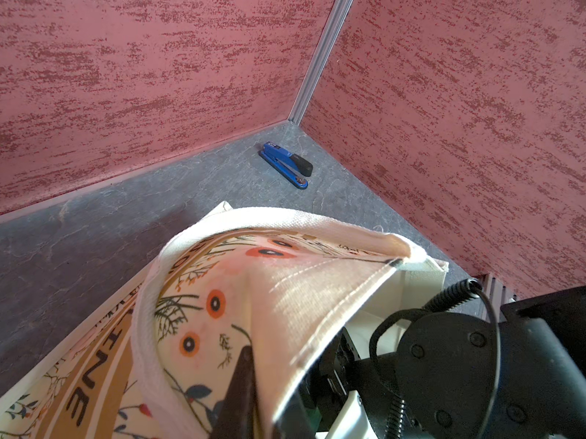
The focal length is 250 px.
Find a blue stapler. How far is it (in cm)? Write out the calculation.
Position in the image: (289, 163)
Endpoints: (263, 148), (305, 176)
Span in the image = √((305 − 263)² + (176 − 148)²) = 50 px
Actual span ≈ 13.6 cm
Distance = focal length × actual span / span in the image = 250 × 13.6 / 50 = 68.0 cm
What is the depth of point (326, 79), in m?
0.77
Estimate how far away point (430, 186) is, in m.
0.70
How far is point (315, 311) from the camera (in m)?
0.09
